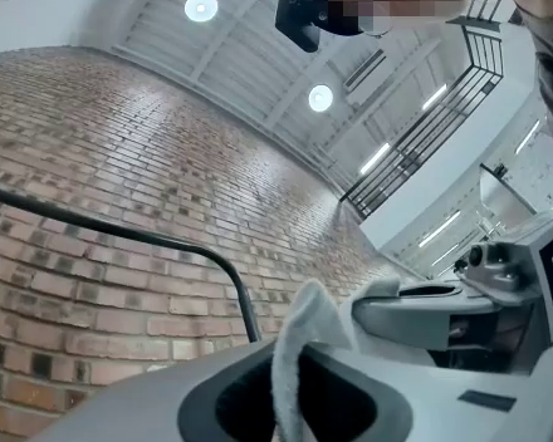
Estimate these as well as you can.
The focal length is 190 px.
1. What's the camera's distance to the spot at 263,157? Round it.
235 centimetres
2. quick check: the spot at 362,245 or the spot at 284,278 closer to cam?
The spot at 284,278
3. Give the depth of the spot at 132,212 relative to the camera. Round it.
59 centimetres
